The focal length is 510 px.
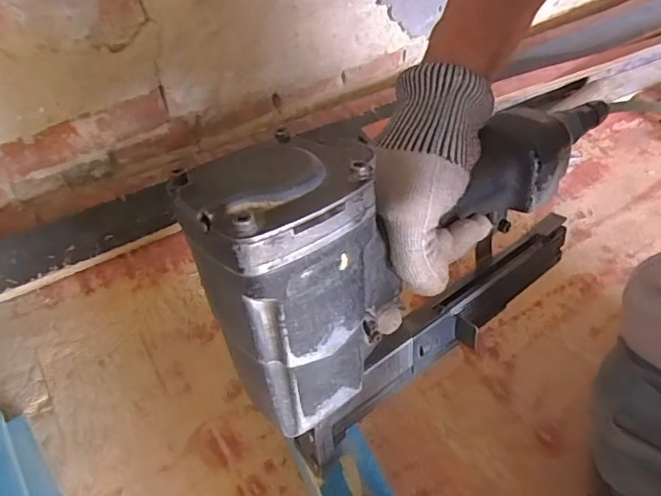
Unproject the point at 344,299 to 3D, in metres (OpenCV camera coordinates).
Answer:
(0.006, 0.024, 0.237)

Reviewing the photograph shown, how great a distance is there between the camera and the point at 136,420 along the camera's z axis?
433 millimetres

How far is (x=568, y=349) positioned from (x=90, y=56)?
1.884ft

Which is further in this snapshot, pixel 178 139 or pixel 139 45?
pixel 178 139

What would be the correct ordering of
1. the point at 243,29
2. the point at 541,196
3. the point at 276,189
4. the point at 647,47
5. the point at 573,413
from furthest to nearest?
the point at 647,47
the point at 243,29
the point at 573,413
the point at 541,196
the point at 276,189

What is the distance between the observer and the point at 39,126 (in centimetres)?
53.1

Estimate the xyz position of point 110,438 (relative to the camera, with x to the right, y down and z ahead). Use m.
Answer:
(-0.185, 0.160, 0.420)

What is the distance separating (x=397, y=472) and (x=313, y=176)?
0.322 m

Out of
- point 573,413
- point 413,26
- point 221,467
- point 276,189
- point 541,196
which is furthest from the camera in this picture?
point 413,26

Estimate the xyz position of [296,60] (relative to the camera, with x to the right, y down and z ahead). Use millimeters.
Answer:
(-46, -253, 675)

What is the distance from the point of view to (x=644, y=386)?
0.379 m

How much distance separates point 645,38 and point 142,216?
2.993 feet

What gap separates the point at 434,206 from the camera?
25.9cm

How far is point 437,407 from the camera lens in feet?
1.579

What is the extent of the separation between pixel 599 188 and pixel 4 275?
0.725m

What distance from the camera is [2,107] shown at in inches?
19.51

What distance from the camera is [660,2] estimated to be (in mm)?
1045

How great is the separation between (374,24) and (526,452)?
0.582 m

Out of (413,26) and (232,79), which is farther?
(413,26)

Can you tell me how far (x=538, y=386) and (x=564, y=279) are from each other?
0.149 m

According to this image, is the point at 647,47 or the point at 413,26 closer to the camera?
the point at 413,26

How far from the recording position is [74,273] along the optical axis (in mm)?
515

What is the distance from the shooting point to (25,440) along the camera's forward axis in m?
0.399
